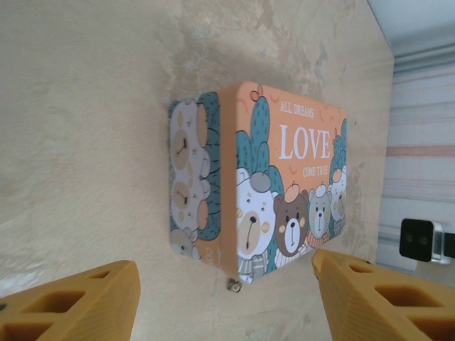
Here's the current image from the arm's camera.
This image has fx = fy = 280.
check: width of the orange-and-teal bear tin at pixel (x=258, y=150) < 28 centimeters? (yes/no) yes
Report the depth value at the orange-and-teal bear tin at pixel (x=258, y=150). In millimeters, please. 178
